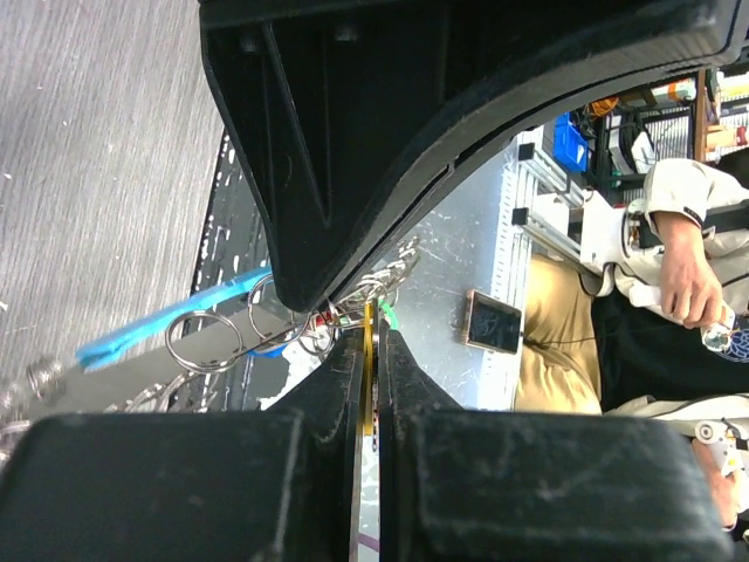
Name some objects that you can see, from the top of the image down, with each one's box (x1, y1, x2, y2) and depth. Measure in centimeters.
- blue plastic bin: [552, 112, 589, 173]; 288.0 cm
- black smartphone: [462, 290, 522, 354]; 68.9 cm

